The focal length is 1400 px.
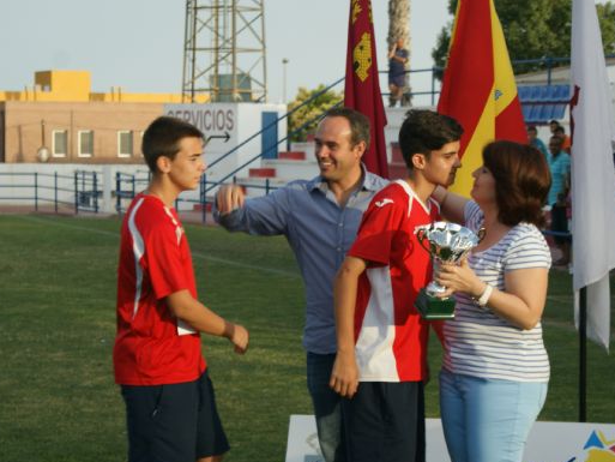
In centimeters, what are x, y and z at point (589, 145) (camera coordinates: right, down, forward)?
(137, -41, 683)

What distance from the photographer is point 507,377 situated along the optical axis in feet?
16.4

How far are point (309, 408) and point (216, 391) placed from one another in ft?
3.06

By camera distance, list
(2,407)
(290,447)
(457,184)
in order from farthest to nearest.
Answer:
(2,407)
(457,184)
(290,447)

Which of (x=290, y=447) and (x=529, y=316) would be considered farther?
(x=290, y=447)

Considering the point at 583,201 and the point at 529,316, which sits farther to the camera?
the point at 583,201

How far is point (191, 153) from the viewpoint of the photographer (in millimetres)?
5542

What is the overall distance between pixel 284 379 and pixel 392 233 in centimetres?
573

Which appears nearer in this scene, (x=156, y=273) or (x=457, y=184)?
(x=156, y=273)

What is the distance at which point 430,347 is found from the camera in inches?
482

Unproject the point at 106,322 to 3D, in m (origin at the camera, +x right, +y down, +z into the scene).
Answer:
(-2.04, 0.92, 14.12)

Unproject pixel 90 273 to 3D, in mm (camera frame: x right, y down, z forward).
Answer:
(-3067, 593, 19722)

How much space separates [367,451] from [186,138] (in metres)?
1.42

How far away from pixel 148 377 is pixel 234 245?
19590mm

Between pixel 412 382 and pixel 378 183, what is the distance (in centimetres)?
87

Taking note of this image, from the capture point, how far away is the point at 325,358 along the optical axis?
5.47 m

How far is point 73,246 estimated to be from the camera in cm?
2505

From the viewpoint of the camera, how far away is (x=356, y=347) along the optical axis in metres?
5.15

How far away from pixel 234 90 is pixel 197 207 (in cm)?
1602

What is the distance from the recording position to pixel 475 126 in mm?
7571

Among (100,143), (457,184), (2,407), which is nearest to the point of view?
(457,184)

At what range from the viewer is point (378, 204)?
201 inches

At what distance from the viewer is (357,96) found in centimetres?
765
